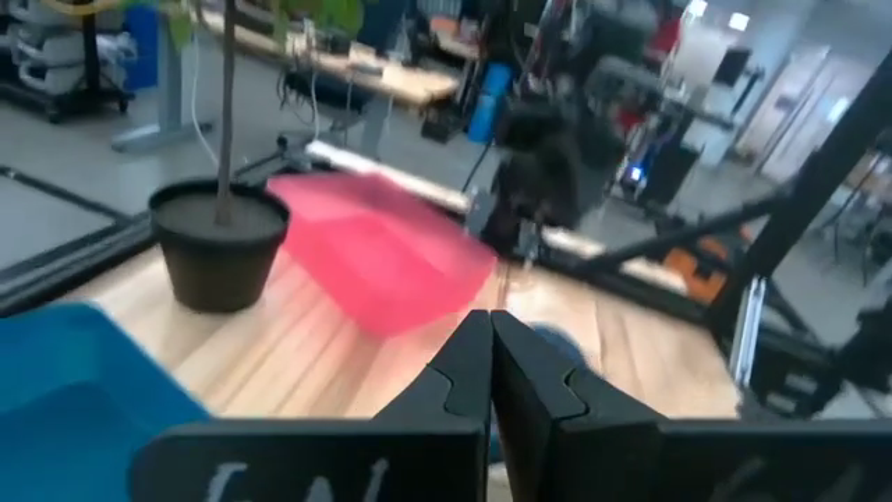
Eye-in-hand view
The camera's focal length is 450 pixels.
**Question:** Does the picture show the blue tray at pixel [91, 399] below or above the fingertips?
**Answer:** below

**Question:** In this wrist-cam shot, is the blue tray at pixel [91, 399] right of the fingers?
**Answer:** no

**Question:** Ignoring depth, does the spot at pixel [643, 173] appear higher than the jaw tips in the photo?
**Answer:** yes

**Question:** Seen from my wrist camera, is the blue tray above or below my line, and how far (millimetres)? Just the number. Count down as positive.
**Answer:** +162

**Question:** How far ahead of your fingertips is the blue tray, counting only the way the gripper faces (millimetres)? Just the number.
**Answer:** 182

